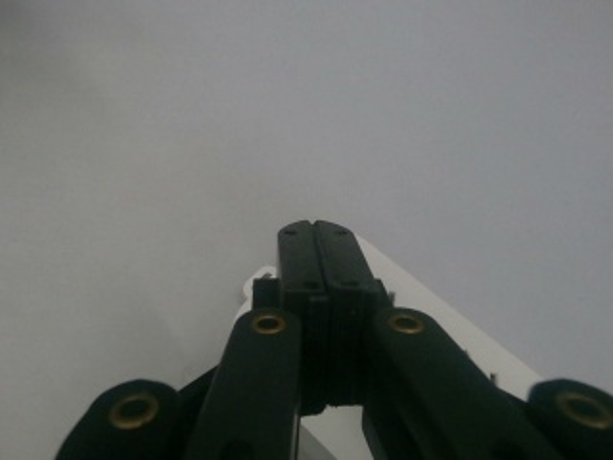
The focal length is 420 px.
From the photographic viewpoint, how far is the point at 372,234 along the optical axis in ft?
0.675

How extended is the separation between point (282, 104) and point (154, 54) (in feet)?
0.289

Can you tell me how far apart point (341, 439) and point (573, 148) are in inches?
8.96

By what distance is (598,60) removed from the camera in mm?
311

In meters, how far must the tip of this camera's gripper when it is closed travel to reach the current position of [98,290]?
0.105

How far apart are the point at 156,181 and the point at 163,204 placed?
0.048ft

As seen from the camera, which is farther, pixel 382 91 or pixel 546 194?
pixel 382 91

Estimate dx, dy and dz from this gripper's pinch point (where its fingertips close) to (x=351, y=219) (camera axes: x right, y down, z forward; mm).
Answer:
(23, -12, 96)

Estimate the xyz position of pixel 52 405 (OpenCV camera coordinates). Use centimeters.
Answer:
(-9.4, 6.5, 14.5)

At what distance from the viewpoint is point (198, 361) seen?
162mm

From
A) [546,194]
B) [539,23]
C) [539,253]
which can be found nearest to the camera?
[539,253]

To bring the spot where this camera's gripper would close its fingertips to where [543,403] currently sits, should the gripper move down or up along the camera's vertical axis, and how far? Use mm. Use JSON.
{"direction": "down", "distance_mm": 17}

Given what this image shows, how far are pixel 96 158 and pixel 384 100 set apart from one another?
0.168 m

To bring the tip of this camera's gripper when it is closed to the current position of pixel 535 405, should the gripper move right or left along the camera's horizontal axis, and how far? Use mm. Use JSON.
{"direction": "right", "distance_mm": 32}

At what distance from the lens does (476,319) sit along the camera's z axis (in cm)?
19.1

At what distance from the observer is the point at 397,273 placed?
0.161m

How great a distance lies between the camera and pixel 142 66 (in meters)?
0.243

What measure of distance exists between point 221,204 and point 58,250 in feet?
0.250

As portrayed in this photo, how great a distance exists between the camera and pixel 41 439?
0.455ft

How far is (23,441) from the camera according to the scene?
13.7 centimetres

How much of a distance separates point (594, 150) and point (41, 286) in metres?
0.305

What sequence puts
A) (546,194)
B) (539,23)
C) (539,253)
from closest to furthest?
(539,253) → (546,194) → (539,23)

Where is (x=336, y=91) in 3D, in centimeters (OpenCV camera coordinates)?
(1.7, -8.5, 25.6)

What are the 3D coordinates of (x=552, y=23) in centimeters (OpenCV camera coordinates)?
(18.4, -15.5, 32.9)

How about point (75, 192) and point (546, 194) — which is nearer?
point (75, 192)

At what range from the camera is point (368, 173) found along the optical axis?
0.225 m

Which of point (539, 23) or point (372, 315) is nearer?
point (372, 315)
